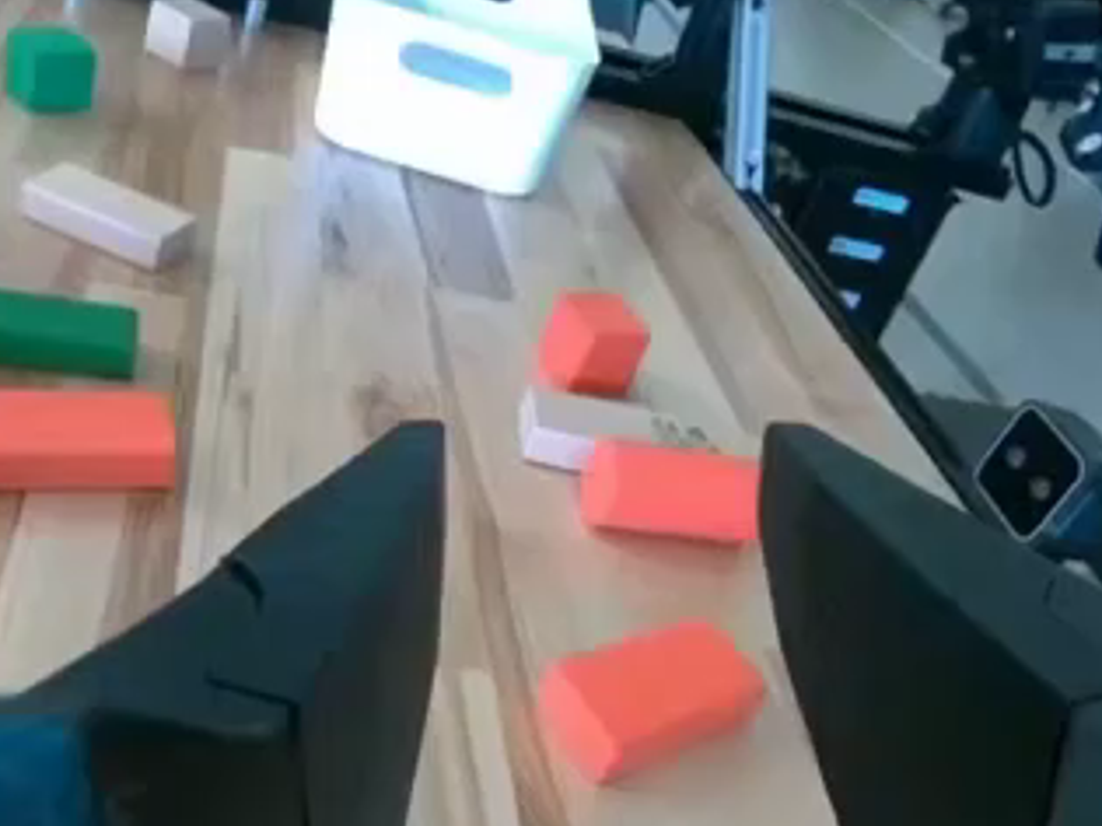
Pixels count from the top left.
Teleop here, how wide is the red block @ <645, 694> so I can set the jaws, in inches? 1.3
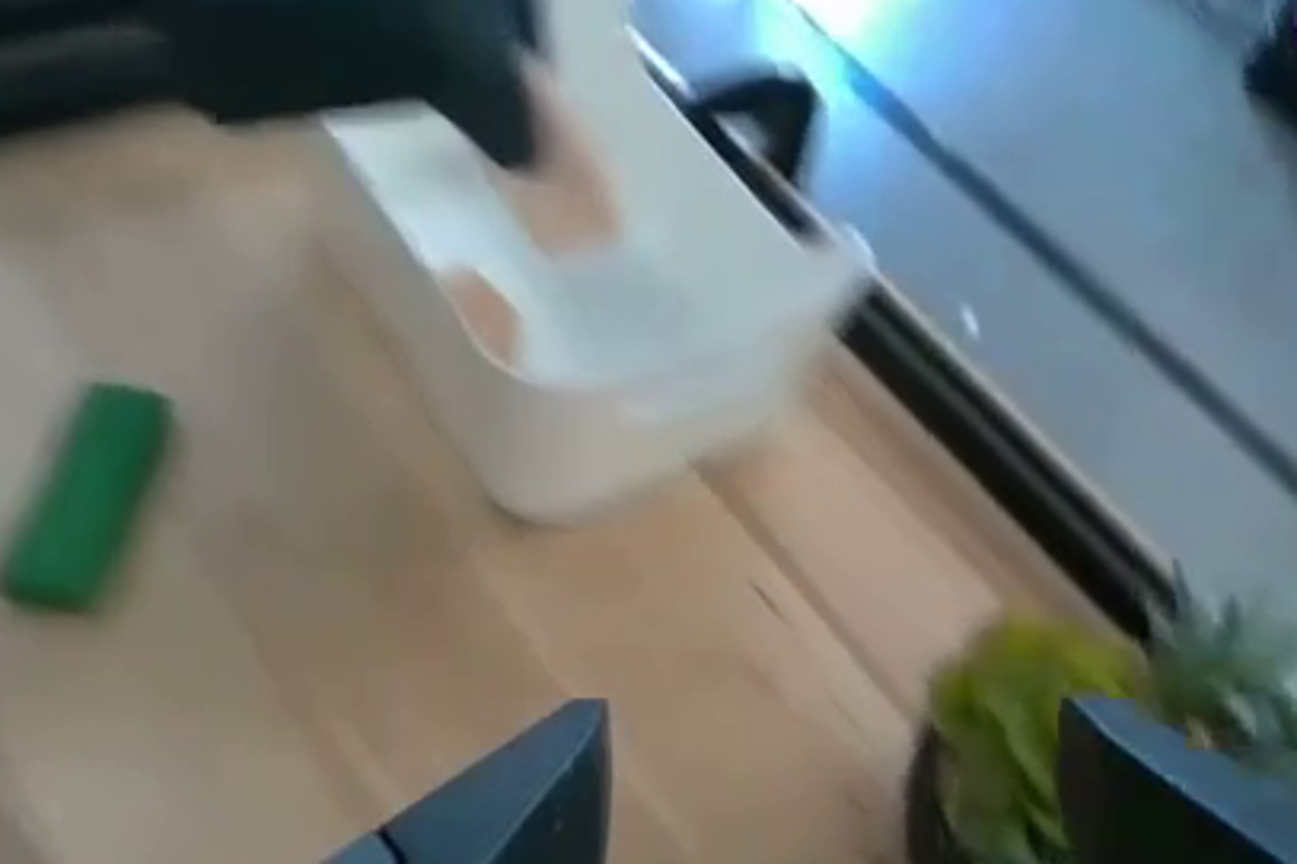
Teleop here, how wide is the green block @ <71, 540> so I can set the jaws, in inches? 1.0
